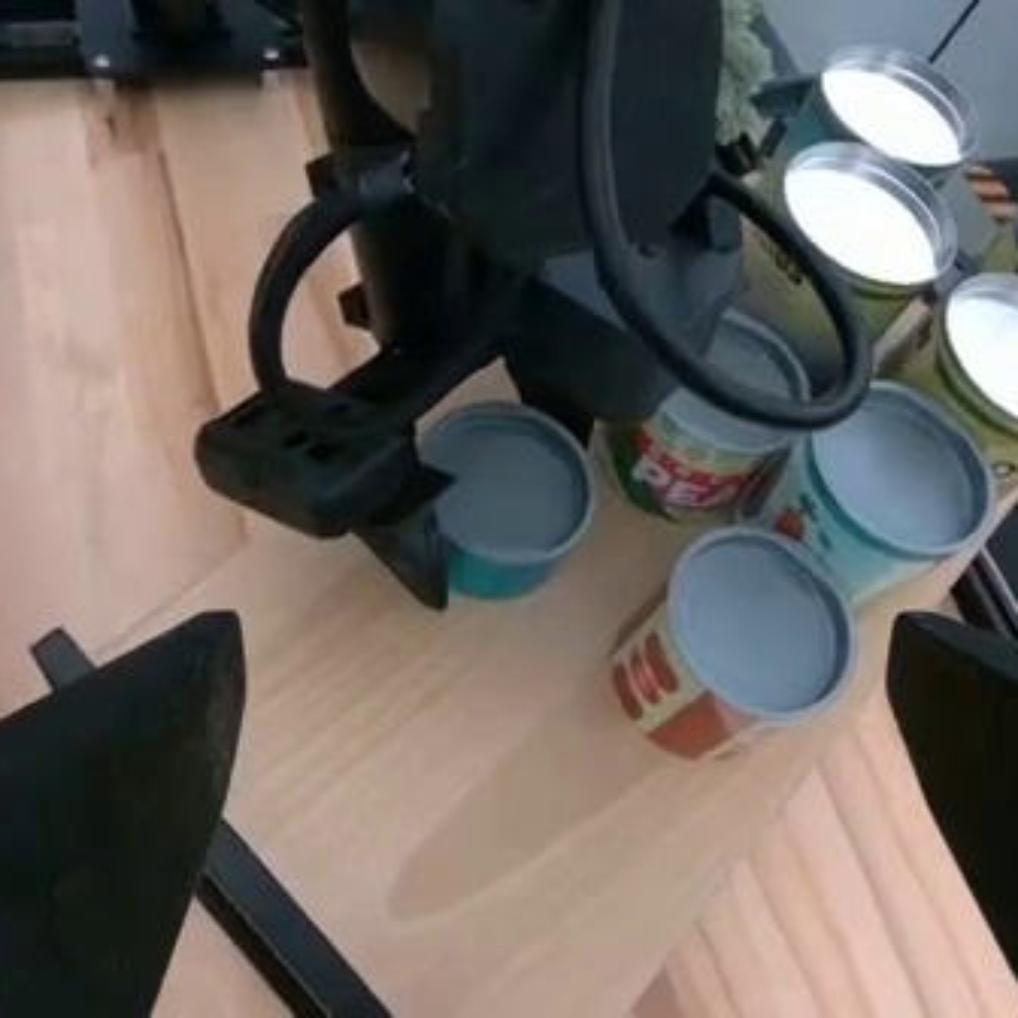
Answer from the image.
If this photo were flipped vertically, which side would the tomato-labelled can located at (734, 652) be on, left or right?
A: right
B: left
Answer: A
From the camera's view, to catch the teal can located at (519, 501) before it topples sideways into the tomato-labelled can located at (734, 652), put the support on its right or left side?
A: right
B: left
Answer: A
